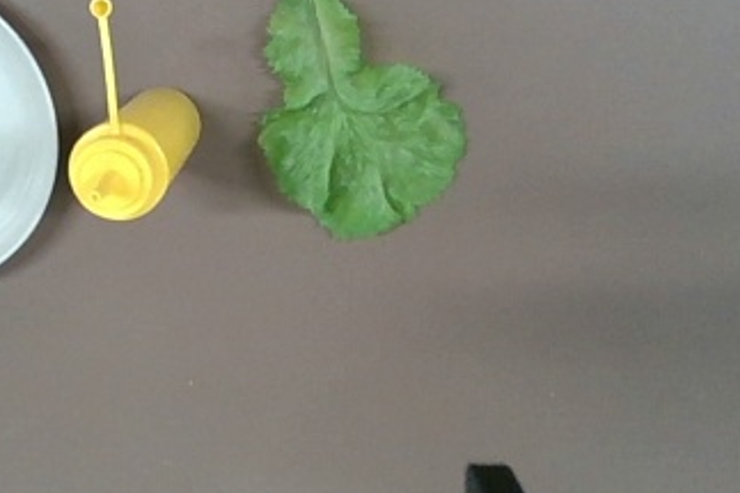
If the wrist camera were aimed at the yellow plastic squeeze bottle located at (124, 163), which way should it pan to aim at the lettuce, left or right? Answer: Right
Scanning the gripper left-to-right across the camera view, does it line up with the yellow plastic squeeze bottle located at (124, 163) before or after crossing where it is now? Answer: Before
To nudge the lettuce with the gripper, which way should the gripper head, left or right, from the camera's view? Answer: Right
